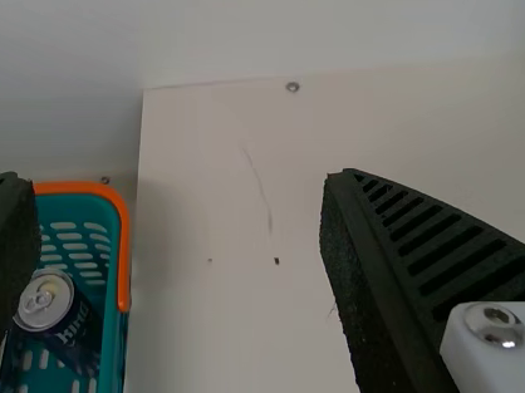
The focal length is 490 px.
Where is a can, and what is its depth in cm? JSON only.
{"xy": [54, 314], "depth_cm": 40.4}
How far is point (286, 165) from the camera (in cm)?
48.2
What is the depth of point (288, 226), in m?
0.443
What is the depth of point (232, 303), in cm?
40.6
